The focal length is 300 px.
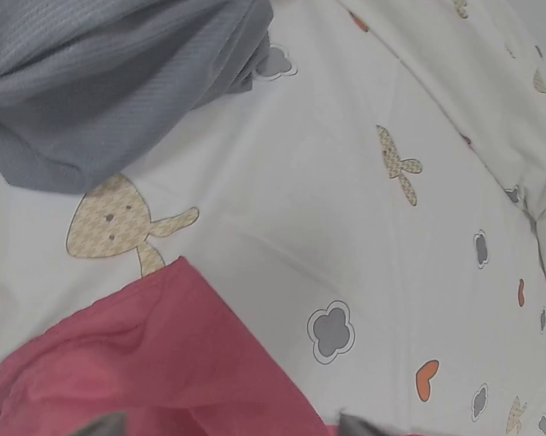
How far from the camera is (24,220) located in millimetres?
143

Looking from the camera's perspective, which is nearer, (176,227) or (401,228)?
(176,227)

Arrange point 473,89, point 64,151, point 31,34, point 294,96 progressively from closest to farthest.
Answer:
point 31,34 < point 64,151 < point 294,96 < point 473,89

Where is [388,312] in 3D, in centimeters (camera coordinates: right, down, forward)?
(10.5, 8.1, 25.7)

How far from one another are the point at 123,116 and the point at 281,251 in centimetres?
13.5

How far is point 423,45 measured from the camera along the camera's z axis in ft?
1.149

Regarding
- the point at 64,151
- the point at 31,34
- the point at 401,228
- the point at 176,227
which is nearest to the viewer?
the point at 31,34

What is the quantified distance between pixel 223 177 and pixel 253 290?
8.0cm

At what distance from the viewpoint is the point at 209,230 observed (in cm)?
19.5

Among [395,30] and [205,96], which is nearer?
[205,96]

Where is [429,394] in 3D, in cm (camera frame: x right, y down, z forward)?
(16.8, 17.4, 26.7)

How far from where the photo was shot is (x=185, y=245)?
0.606 feet

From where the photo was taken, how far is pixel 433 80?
0.366 meters

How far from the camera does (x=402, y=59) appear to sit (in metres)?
0.359

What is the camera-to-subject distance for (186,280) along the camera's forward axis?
0.169 m

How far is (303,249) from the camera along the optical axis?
8.92 inches

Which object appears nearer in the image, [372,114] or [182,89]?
[182,89]

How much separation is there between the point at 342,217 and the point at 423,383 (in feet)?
0.626

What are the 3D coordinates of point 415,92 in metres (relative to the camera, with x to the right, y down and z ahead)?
(0.177, -0.157, 0.356)

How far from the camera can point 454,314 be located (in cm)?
30.6

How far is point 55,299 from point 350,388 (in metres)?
0.227

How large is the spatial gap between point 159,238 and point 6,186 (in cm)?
10.2

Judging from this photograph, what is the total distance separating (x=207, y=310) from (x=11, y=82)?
0.496 ft
